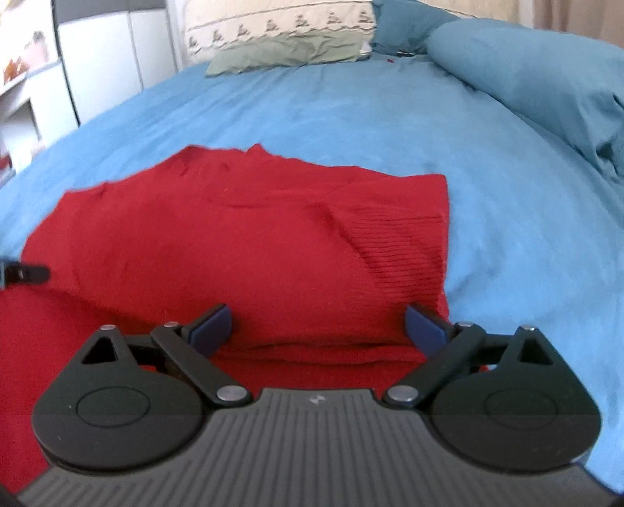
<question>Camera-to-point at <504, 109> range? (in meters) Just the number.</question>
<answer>0.393</answer>
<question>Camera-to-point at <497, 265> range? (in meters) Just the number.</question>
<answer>0.167</answer>
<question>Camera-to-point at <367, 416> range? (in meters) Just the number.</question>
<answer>0.051</answer>
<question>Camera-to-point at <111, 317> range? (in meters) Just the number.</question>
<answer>0.139</answer>
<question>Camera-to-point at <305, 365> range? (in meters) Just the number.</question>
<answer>0.133</answer>
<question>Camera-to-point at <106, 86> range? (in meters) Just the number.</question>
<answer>0.919</answer>
